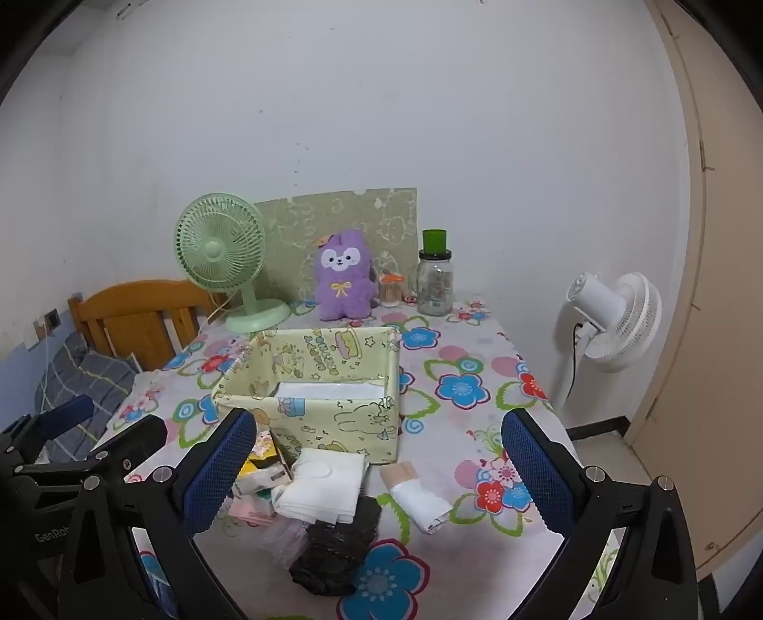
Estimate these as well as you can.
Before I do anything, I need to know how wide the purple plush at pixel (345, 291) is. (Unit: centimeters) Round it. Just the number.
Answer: 12
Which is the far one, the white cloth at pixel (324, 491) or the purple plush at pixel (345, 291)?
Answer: purple plush
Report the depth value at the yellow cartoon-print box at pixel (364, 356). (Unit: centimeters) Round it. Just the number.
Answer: 40
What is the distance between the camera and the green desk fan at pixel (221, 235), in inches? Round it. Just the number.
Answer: 19
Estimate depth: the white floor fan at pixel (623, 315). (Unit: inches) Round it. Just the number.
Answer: 21
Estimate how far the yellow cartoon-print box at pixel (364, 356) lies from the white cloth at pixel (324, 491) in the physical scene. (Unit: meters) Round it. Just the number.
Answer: 0.21
